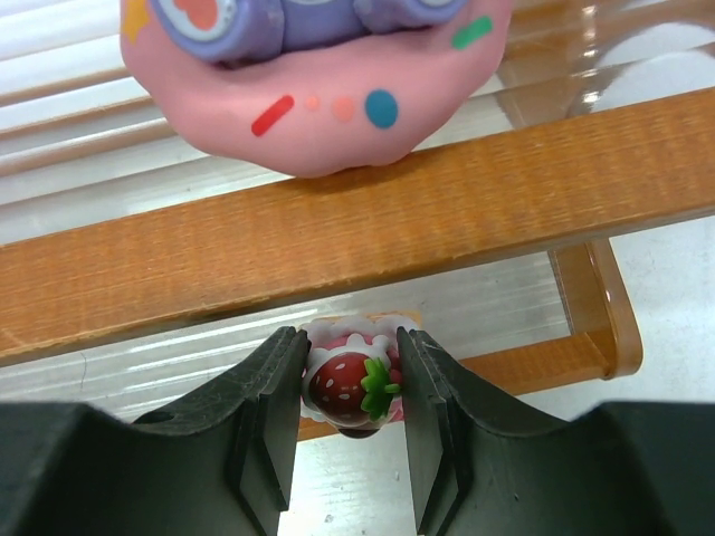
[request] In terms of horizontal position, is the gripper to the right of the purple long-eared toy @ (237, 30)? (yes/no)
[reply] yes
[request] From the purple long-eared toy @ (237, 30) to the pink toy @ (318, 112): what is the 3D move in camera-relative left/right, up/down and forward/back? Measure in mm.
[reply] 10 mm to the right; 8 mm down; 5 mm forward
